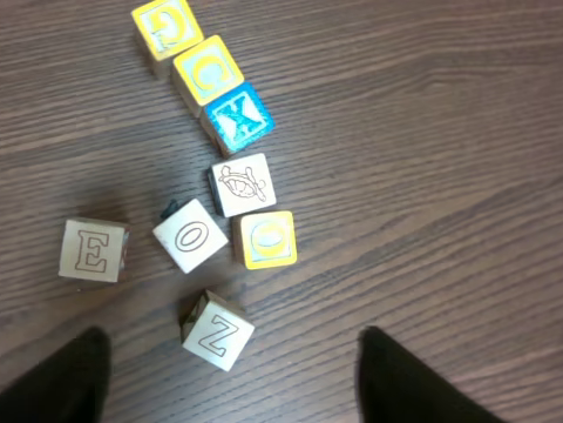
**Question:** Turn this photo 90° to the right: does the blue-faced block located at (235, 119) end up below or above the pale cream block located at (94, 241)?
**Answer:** below

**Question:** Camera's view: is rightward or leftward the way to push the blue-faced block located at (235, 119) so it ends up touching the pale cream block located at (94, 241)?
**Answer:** leftward

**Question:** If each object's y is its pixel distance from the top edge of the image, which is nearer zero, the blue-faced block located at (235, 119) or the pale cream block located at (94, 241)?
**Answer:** the blue-faced block

